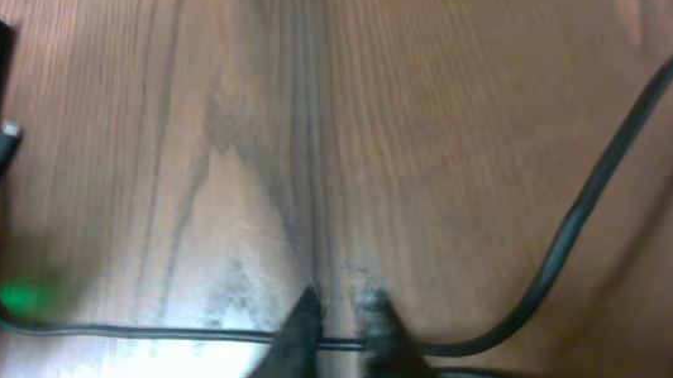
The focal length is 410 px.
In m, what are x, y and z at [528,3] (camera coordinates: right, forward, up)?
(0.104, 0.219, 0.101)

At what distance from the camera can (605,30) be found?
0.666ft

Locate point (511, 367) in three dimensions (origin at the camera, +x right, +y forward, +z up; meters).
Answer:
(0.069, 0.162, -0.070)

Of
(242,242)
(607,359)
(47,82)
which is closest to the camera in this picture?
(607,359)

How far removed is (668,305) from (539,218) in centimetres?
5.5

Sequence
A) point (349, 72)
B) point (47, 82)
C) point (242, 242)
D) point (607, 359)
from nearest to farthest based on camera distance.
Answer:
point (607, 359), point (242, 242), point (349, 72), point (47, 82)

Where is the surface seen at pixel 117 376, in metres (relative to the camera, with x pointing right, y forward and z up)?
(-0.105, 0.198, -0.090)

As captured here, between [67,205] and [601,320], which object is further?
[67,205]

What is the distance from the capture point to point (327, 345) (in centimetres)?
18.1

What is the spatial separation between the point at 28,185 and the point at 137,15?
0.447ft

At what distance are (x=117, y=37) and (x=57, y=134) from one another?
0.080 metres

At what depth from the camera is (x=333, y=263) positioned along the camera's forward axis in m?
0.193

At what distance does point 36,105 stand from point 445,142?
0.905 ft

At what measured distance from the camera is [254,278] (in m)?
0.199

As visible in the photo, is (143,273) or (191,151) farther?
(191,151)

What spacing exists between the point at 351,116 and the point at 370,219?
0.058m

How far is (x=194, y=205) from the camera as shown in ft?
0.727

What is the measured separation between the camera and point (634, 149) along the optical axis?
18.0 cm

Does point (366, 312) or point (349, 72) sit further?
point (349, 72)

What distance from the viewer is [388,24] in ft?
0.772

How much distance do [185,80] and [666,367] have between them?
0.902 feet

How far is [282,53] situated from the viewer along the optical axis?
0.245 m

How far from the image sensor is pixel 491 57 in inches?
8.37
